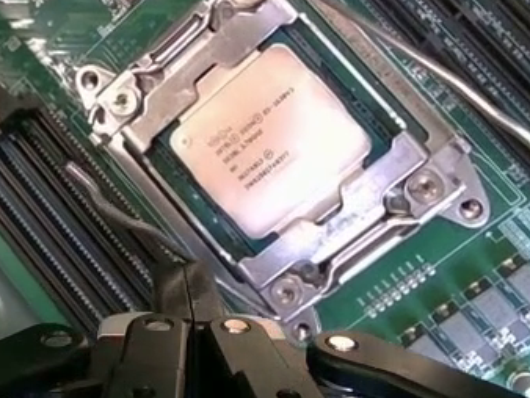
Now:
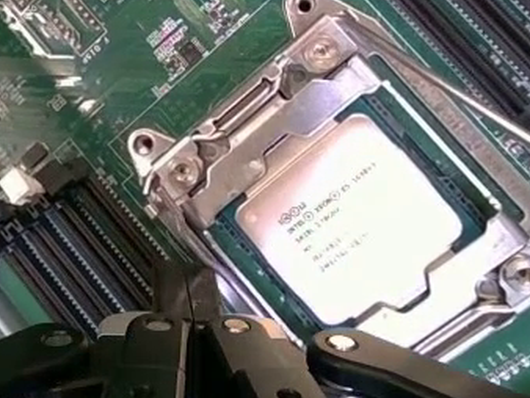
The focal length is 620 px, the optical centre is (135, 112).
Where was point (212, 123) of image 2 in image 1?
[149, 56]
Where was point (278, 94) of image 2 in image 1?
[207, 28]
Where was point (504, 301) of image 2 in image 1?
[410, 214]
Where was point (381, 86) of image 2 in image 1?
[299, 18]
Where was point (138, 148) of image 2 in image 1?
[85, 83]
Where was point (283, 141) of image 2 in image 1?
[211, 71]
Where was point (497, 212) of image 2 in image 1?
[402, 130]
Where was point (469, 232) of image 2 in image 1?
[377, 150]
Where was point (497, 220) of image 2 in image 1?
[402, 137]
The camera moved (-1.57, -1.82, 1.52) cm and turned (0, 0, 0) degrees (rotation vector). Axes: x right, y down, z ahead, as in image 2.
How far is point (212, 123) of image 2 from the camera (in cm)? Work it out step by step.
Match in image 1: (149, 56)
Lens distortion: small
Corrected for the turn = (149, 56) rotated by (0, 0, 0) degrees = (149, 56)
Disparity in y = 56 - 123 = -67 px
Pixels from centre = 56 - 112 = -56 px
Depth = (focal length * move down - pixels from centre * move ahead) / disparity = (620 * (-1.82) - (-56) * 1.52) / (-67) = (-1128.4 - (-85.12)) / (-67) = -1043.28 / (-67) = 15.6 cm
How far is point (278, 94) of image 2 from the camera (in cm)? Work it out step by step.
Match in image 1: (207, 28)
Lens distortion: small
Corrected for the turn = (207, 28) rotated by (0, 0, 0) degrees = (207, 28)
Disparity in x = 207 - 278 = -71 px
Pixels from centre = 207 - 135 = 72 px
Depth = (focal length * move right - pixels from centre * move ahead) / disparity = (620 * (-1.57) - 72 * 1.52) / (-71) = (-973.4 - 109.44) / (-71) = -1082.84 / (-71) = 15.3 cm
